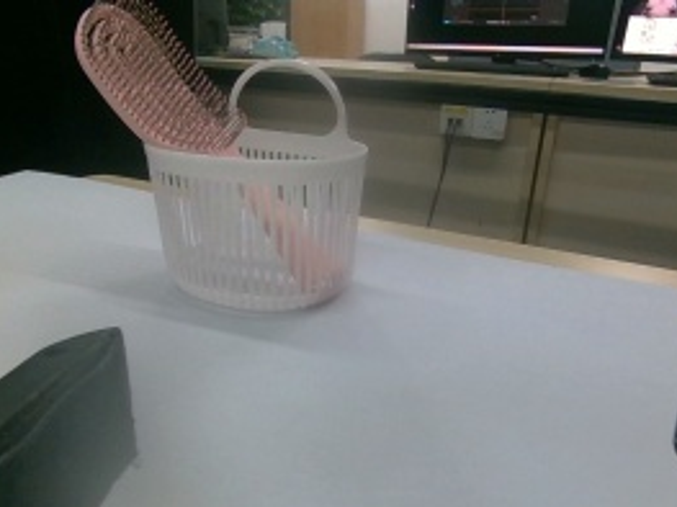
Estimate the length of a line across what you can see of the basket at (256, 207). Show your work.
True size: about 12.6 cm
Edges: (158, 207), (363, 169)
Size in the image = sqrt((363 - 158)^2 + (207 - 169)^2) = 208 px
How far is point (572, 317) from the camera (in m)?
0.347
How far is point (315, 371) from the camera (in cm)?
28.8
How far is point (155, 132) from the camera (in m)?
0.351
